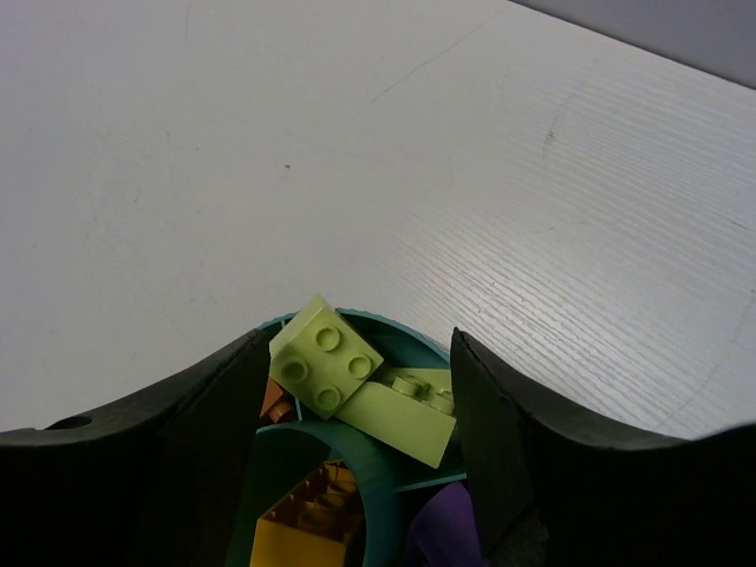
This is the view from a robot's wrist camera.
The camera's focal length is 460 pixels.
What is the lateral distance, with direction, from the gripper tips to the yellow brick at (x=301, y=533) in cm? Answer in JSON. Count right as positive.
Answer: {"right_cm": -1.8}
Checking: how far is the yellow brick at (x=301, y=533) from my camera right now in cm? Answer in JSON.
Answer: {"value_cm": 15.0}
